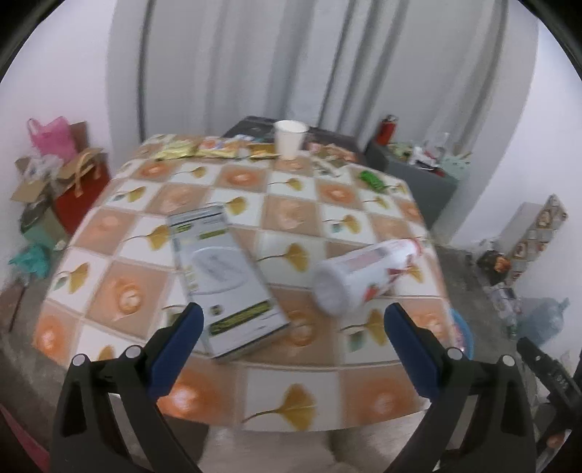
pixel <441, 225> / pixel <444, 160> distance (m)	0.482
pixel <321, 254> compared to pixel <207, 127>, nearer	pixel <321, 254>
measured depth of pixel <318, 385> (m)	0.189
